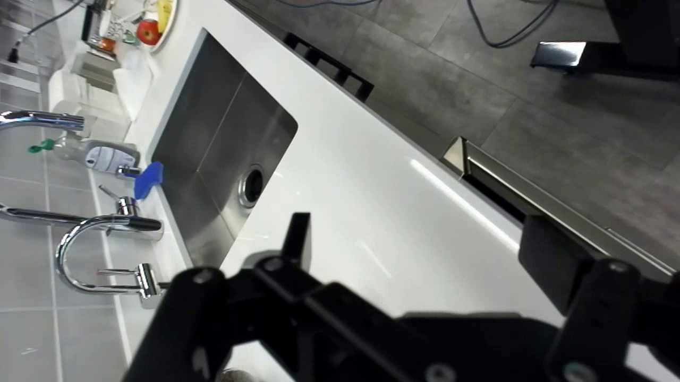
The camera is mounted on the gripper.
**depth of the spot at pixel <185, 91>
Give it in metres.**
1.070 meters.

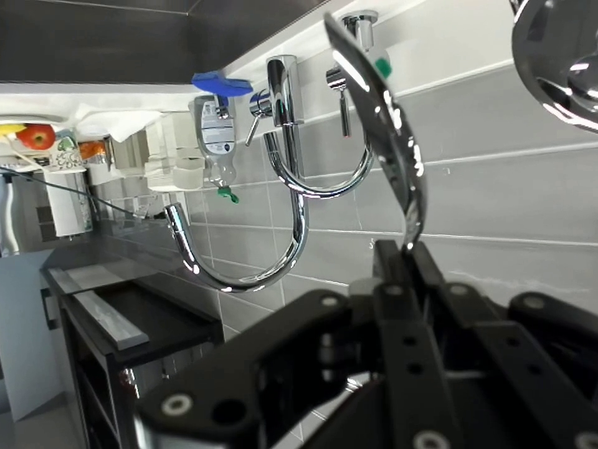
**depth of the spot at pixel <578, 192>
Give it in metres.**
0.469 meters.

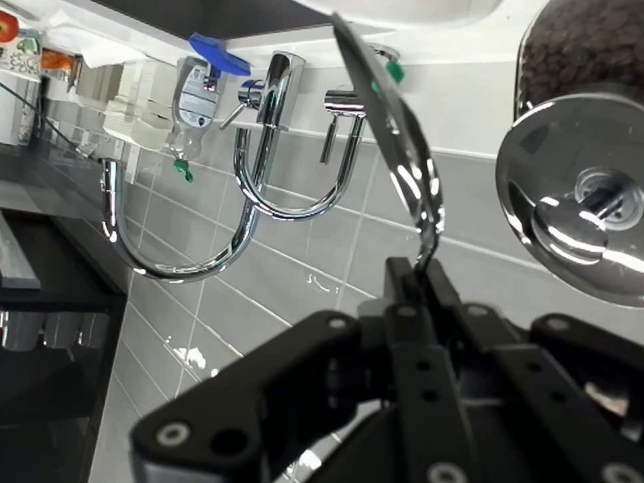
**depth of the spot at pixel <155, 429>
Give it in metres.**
0.085 meters.

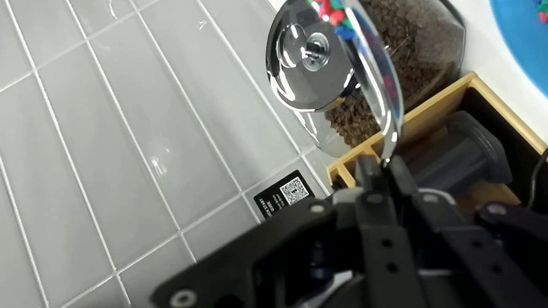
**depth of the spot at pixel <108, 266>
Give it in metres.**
0.593 meters.

